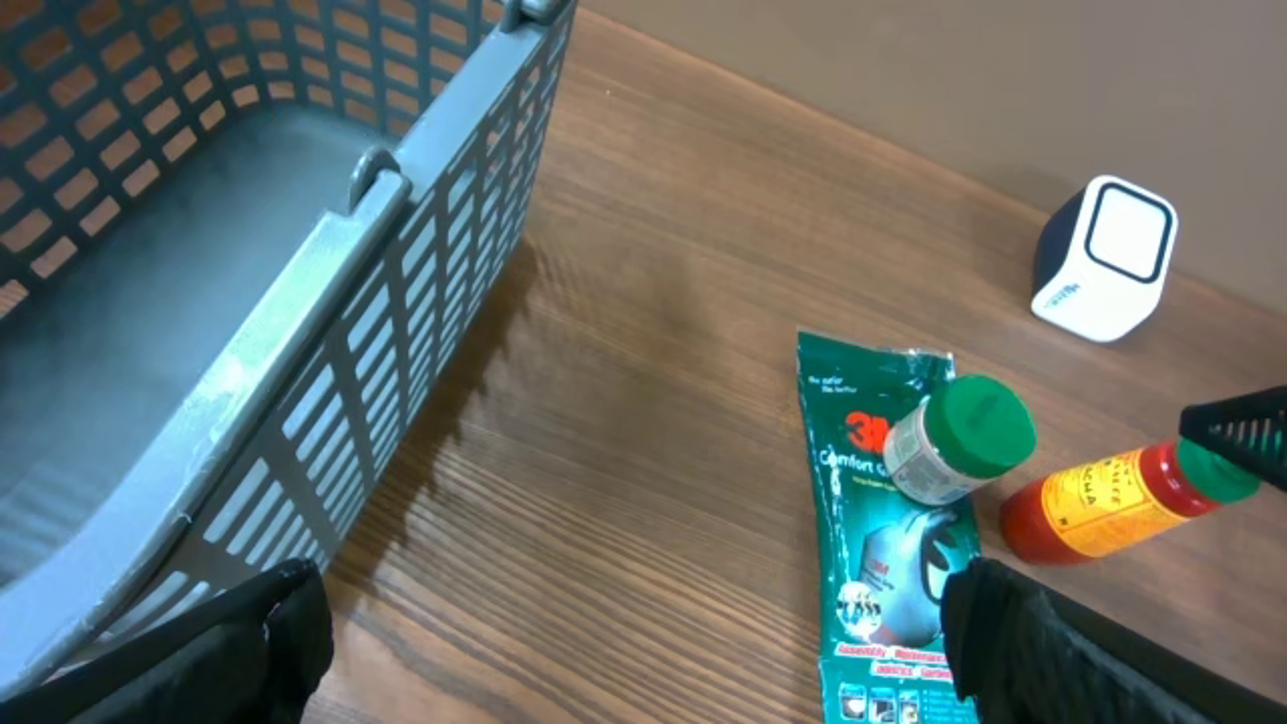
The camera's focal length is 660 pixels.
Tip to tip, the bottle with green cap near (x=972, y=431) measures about 9.9 centimetres.
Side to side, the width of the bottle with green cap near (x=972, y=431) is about 6.6 centimetres.
